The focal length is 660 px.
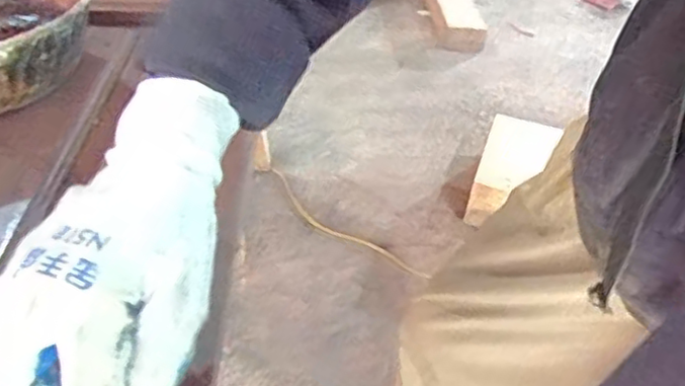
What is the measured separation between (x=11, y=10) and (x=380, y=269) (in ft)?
3.158

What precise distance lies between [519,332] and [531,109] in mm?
1478

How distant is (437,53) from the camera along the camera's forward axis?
215.9 cm

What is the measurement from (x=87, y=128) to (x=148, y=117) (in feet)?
0.745

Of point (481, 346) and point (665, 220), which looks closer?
point (665, 220)

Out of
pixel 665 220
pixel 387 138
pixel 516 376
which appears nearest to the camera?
pixel 665 220

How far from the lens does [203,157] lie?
0.936 feet

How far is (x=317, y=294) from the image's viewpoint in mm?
1326

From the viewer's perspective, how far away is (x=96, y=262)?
239 mm

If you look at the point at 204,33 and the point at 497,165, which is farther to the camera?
the point at 497,165

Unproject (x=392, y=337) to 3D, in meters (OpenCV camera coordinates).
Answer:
(0.089, 0.271, 1.285)

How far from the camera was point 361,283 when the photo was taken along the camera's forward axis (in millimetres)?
1359

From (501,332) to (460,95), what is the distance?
1.466m

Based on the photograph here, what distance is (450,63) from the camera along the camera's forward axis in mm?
2162

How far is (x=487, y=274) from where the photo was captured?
0.569 m

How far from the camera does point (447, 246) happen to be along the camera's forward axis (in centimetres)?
150.2

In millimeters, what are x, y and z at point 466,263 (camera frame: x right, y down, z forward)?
(108, 62, 606)

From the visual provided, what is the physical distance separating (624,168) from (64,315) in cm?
29.9

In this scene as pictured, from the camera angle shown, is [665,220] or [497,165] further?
[497,165]

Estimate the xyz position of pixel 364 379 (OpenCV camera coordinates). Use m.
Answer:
(0.035, 0.329, 1.209)

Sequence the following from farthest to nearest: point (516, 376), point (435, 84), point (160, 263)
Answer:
point (435, 84) > point (516, 376) > point (160, 263)

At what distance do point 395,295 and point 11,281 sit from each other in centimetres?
114.3

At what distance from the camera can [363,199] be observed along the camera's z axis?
1574 mm
